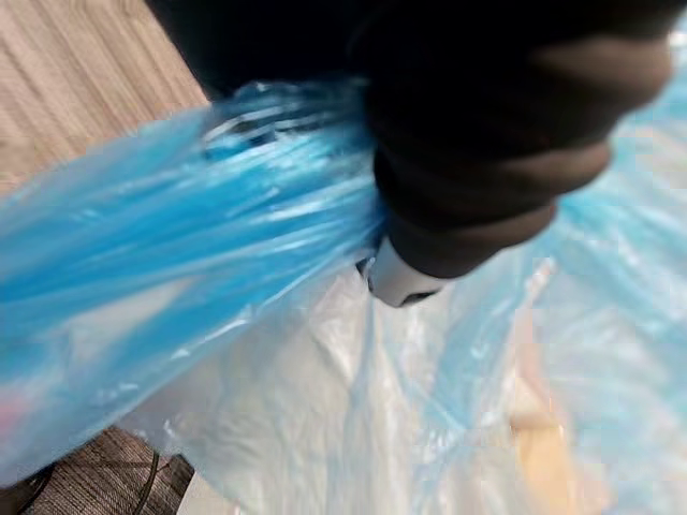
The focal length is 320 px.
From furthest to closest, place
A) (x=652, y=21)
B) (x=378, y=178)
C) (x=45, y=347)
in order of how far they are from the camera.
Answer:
(x=45, y=347) > (x=378, y=178) > (x=652, y=21)

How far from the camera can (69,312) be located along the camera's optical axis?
85mm

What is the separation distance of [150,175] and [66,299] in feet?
0.135

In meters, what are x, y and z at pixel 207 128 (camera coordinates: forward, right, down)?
(0.071, -0.032, -0.030)

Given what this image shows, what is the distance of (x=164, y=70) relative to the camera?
911mm

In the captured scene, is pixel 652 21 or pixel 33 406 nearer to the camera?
pixel 652 21

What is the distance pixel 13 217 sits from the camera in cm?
8.1

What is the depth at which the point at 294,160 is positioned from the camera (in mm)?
70

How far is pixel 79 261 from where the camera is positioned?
0.081 m

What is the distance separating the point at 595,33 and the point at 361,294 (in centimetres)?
10.8

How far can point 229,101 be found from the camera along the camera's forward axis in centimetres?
7.0

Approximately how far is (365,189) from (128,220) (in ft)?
0.187

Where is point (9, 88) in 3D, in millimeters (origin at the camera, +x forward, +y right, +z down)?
(598, -654, -341)

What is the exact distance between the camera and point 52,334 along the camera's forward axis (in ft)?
0.282

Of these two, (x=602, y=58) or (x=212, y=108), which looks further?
(x=212, y=108)

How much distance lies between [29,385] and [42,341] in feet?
0.043

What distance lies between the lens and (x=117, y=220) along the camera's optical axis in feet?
0.254

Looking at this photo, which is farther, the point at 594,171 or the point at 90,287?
the point at 90,287

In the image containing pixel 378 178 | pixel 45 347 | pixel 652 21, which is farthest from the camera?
pixel 45 347

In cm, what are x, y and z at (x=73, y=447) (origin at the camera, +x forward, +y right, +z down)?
(10.3, -9.0, 5.8)

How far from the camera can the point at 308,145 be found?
0.070 m

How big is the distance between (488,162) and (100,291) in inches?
3.73

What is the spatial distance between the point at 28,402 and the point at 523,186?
0.131 metres
